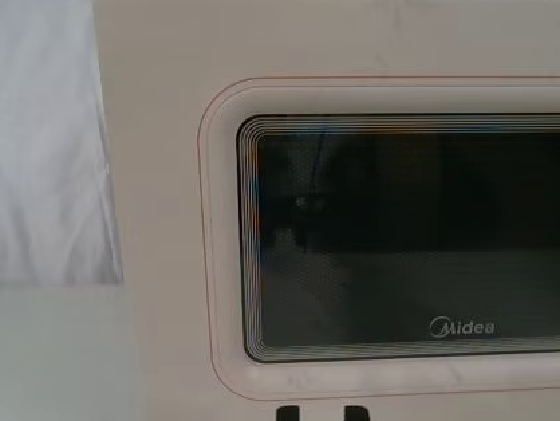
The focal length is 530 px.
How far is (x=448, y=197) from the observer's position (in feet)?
0.807

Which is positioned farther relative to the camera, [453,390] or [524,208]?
[453,390]

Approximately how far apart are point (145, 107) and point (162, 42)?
0.027 m

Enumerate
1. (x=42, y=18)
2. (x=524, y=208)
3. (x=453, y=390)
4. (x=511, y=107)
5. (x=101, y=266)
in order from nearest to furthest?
(x=511, y=107)
(x=524, y=208)
(x=453, y=390)
(x=42, y=18)
(x=101, y=266)

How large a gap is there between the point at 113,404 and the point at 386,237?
23.0 centimetres

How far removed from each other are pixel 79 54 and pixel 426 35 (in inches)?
16.81

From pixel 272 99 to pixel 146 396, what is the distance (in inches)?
6.30

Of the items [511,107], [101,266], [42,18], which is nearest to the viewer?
[511,107]

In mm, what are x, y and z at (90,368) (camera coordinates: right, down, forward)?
(-144, 120, 400)

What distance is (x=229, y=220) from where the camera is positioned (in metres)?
0.241

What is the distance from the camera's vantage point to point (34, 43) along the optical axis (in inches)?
21.25

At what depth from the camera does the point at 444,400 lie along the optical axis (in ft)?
0.906

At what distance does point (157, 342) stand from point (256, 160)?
0.102 meters

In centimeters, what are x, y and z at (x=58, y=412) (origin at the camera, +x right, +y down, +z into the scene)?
(-15.0, 13.6, 35.2)

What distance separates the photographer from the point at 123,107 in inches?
8.68

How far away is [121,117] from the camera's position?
22.2 cm

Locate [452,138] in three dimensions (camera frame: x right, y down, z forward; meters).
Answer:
(0.076, -0.032, 0.235)

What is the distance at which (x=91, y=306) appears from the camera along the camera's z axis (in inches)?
19.64

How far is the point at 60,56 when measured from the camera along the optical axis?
1.785ft

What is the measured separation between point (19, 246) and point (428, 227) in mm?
502

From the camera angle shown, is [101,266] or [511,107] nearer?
[511,107]

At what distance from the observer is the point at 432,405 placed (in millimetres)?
277

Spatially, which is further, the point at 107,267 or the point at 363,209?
the point at 107,267
